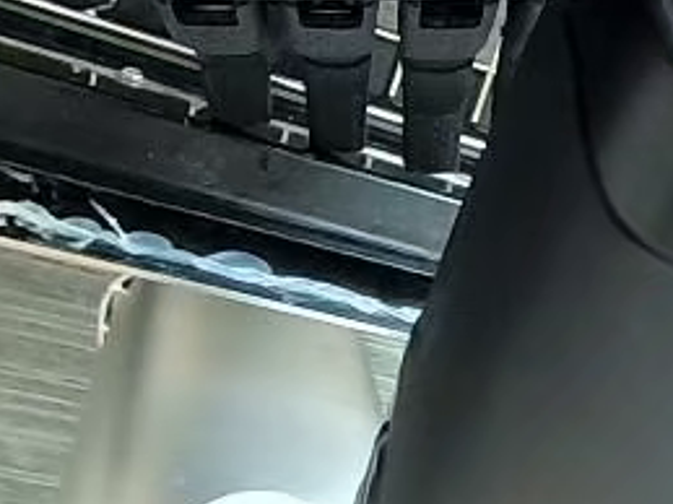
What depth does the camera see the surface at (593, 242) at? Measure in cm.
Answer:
Approximately 5.9 cm
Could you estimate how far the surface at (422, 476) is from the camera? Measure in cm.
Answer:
Approximately 9.2 cm
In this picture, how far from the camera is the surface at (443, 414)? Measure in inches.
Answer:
Approximately 3.3 in
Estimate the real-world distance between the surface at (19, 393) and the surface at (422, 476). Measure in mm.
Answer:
Approximately 830 mm
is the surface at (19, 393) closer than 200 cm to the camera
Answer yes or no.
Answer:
Yes
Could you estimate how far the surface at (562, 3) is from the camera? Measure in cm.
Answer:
Approximately 6.0 cm
